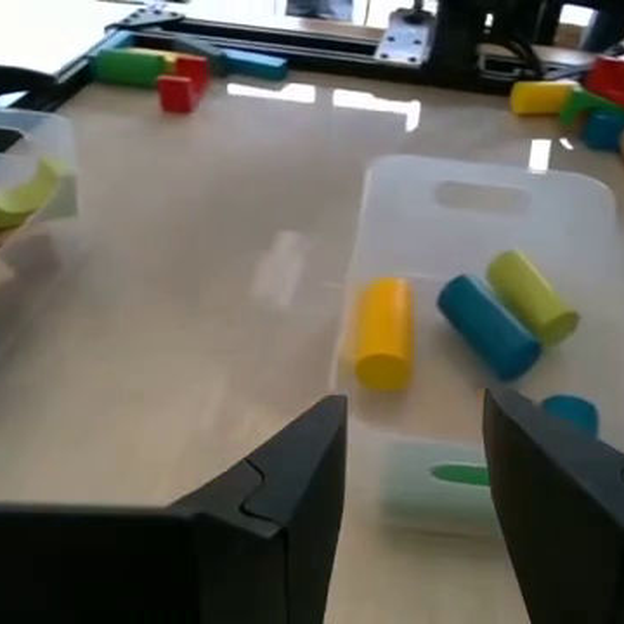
Tracing a straight line with your finger from the yellow cylinder at column 385, row 302 toward the yellow-green cylinder at column 539, row 309, do you move left or right? Answer in JSON.

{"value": "right"}

If you walked around to the far side and faced the camera, would the yellow block at column 539, row 96 be on your right or left relative to the yellow cylinder at column 385, row 302? Answer in JSON.

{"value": "left"}

Would the yellow block at column 539, row 96 need a longer hook than the blue cylinder at column 494, row 331 to pull it in to the camera? Answer in JSON.

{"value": "yes"}

Would it be accurate to say the blue cylinder at column 494, row 331 is farther from the camera than the yellow block at column 539, row 96? Answer in JSON.

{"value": "no"}

To centre the yellow block at column 539, row 96 in the shot, which way should the camera pan, right or left? Answer in JSON.

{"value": "right"}

